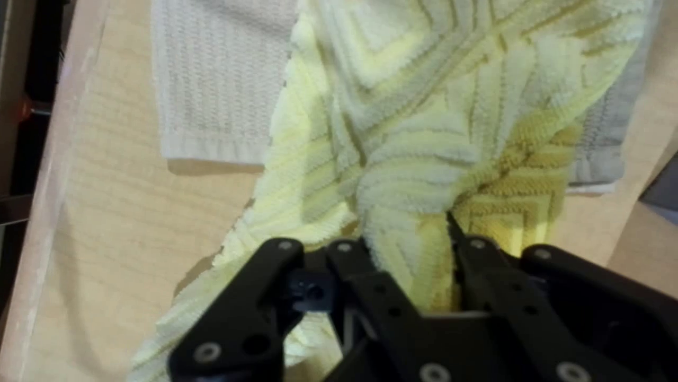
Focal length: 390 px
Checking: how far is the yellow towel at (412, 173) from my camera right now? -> 13.1 centimetres.
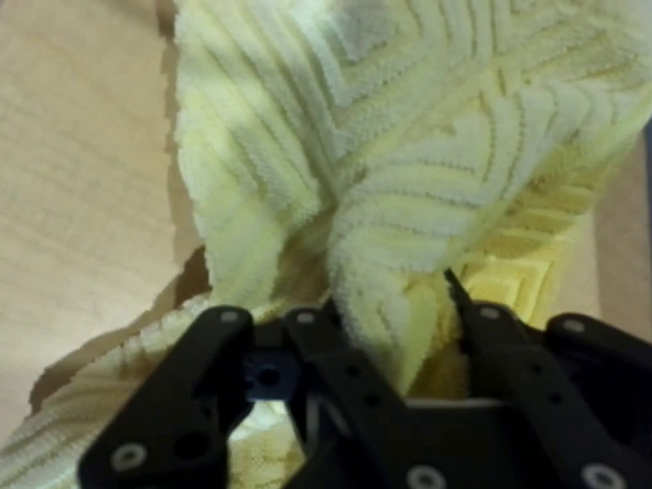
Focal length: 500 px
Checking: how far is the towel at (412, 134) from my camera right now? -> 14.2 centimetres.
